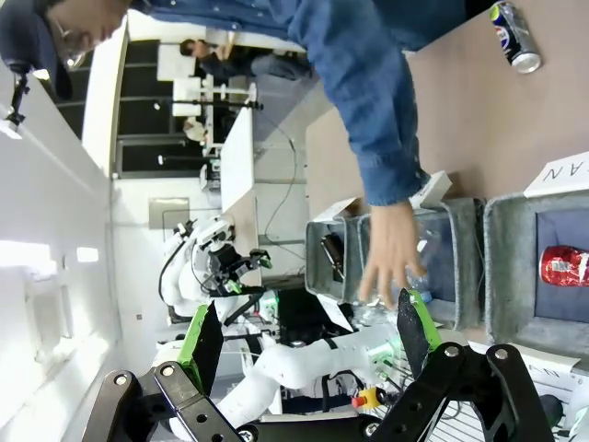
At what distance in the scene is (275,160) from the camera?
288.0cm

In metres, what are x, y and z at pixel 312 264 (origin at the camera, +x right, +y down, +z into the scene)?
(0.059, 0.119, 1.059)

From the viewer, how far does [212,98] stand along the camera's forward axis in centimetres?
469.4

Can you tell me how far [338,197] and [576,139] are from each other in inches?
28.92

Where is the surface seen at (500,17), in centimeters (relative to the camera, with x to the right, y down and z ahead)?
(32.2, -32.8, 37.8)

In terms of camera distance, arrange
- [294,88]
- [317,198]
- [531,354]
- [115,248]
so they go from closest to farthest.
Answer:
[531,354] → [317,198] → [294,88] → [115,248]

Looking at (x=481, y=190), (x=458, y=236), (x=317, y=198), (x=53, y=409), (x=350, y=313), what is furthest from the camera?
(x=53, y=409)

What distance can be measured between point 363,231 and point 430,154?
0.771 feet

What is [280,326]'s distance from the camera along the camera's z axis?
208.0 cm

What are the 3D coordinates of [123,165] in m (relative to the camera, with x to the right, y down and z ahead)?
(-3.108, -1.127, 5.534)

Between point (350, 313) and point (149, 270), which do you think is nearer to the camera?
point (350, 313)

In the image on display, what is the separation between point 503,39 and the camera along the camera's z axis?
388mm

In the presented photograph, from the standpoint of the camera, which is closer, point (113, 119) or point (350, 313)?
point (350, 313)

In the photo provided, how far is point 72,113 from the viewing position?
495.2 cm

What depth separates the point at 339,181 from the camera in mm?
1018

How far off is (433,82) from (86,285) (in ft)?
13.375

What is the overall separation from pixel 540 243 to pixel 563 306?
0.102 metres

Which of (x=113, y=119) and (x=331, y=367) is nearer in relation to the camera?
(x=331, y=367)

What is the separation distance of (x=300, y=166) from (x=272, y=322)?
1.430 meters

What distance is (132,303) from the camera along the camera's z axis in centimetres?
514.1

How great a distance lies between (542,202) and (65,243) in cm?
370.4

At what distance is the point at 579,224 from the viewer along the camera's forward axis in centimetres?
34.3

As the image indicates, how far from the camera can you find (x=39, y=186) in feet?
7.516
